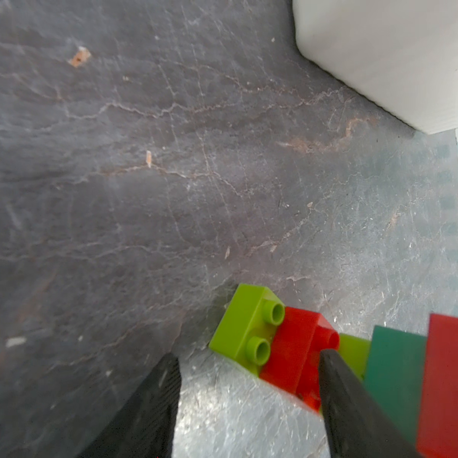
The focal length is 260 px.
To point right at the lime brick @ (252,318), I need to shift 0.003 m right and 0.004 m up.
The axial distance from the jaws to the lime brick @ (252,318) is 0.018 m.
